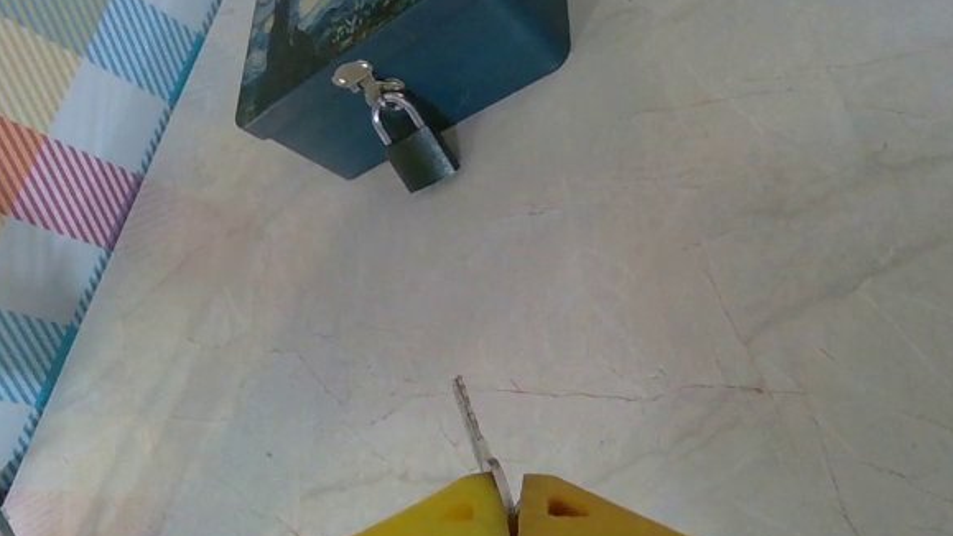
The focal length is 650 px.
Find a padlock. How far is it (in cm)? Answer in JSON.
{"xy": [420, 155], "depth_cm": 32.3}
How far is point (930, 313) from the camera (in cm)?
18.4
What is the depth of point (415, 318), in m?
0.320
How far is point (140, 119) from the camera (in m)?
0.698
